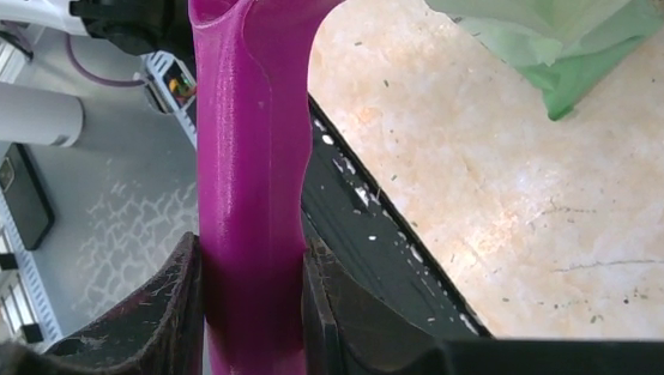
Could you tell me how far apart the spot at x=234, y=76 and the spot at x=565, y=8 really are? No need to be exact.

22 centimetres

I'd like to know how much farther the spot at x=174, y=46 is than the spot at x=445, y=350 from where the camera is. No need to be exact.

45 centimetres

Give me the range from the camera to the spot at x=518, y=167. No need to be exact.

38 centimetres

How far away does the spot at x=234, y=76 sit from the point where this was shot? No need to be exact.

11 centimetres

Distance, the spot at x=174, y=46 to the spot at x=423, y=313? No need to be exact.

33 centimetres

